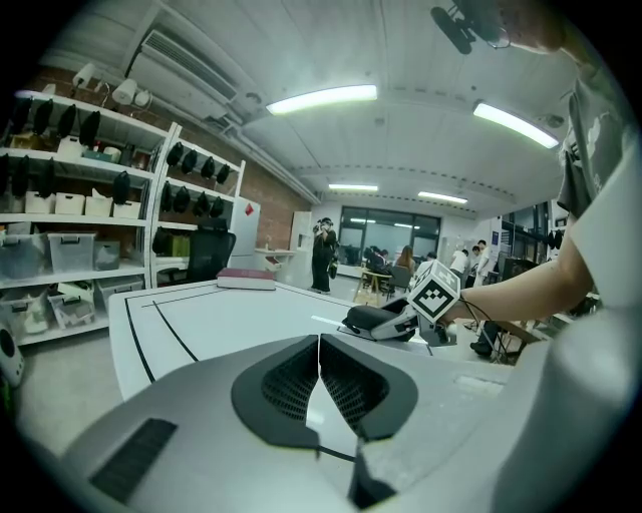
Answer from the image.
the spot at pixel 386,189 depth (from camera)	391.6 centimeters.
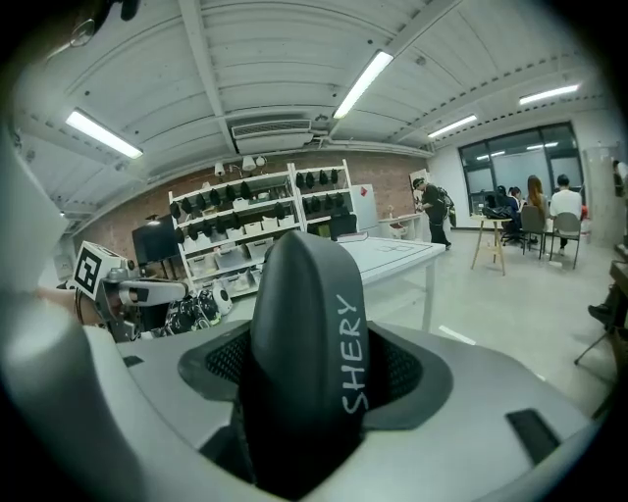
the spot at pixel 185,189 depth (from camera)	228.5 centimeters.
